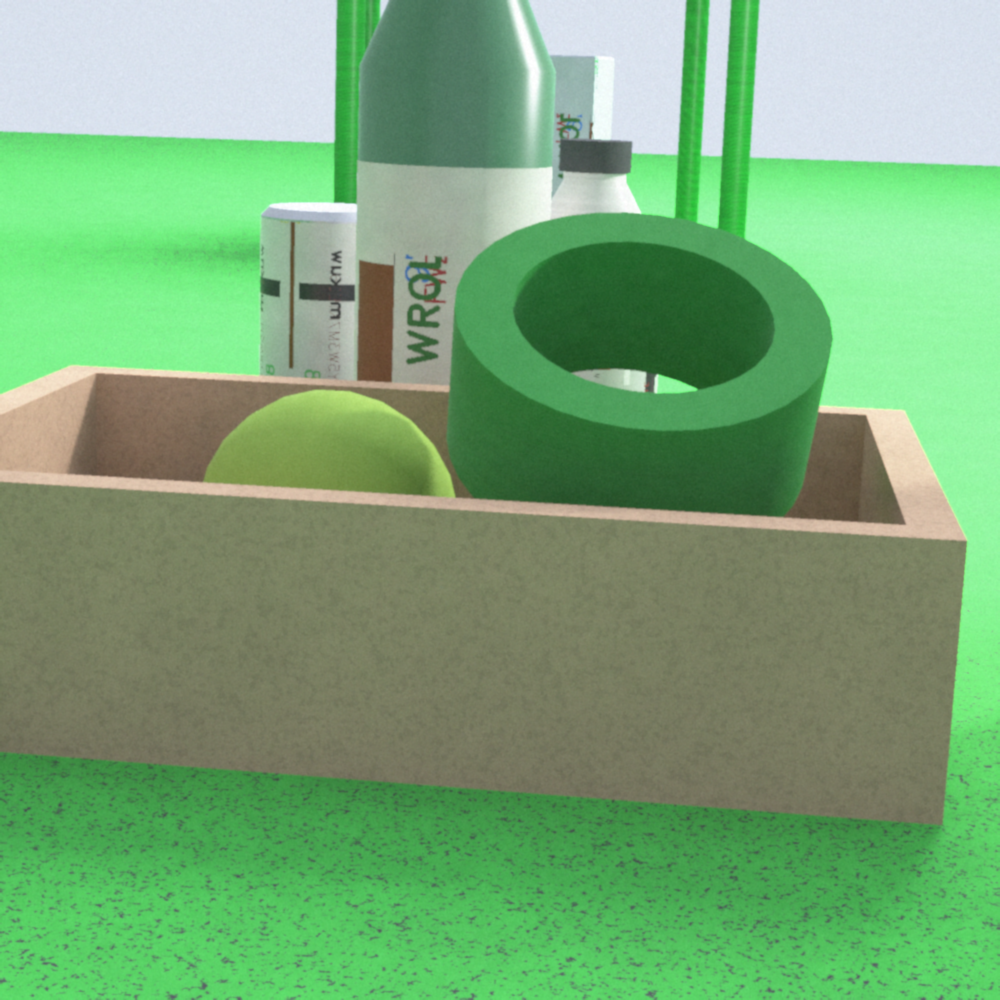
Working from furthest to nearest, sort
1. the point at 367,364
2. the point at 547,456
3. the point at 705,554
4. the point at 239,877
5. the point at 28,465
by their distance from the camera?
the point at 367,364, the point at 28,465, the point at 547,456, the point at 705,554, the point at 239,877

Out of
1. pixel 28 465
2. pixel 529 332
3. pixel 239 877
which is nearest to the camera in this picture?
pixel 239 877

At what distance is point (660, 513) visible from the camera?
500mm

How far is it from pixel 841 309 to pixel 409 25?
3.250ft

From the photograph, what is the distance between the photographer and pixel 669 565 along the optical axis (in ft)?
1.614

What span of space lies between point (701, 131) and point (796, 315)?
174.9 cm

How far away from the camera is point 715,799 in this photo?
50.3 cm

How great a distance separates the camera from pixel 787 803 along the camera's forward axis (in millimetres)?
501

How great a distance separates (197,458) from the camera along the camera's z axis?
0.696m

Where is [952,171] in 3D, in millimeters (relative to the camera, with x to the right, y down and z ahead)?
(1096, -796, 4697)

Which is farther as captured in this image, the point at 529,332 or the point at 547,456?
the point at 529,332

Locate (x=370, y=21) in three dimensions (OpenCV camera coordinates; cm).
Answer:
(-14.9, -54.9, 222.4)

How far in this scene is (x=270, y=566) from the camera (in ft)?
1.657

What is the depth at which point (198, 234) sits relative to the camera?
2172mm

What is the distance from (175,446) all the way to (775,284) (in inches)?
9.31

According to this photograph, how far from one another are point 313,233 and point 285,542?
0.386 metres

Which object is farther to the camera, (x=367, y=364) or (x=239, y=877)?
(x=367, y=364)

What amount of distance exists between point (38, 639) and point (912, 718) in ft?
0.755

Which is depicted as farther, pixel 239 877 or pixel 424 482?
pixel 424 482

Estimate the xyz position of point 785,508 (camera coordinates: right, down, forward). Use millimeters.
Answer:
(83, 2, 567)

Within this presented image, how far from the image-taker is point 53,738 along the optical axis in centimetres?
52.3

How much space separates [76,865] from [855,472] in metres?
0.323

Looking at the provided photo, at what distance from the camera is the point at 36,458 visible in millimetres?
639
